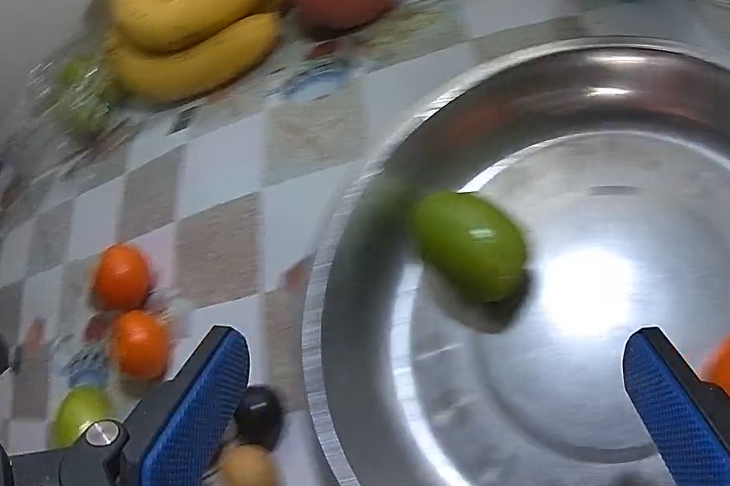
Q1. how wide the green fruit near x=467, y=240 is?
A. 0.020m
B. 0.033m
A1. B

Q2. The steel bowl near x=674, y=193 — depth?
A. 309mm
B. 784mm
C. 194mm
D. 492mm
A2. C

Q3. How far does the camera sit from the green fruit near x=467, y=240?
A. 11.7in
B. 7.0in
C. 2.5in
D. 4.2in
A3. B

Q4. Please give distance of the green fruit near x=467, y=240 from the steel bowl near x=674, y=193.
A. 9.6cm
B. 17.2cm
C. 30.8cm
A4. A

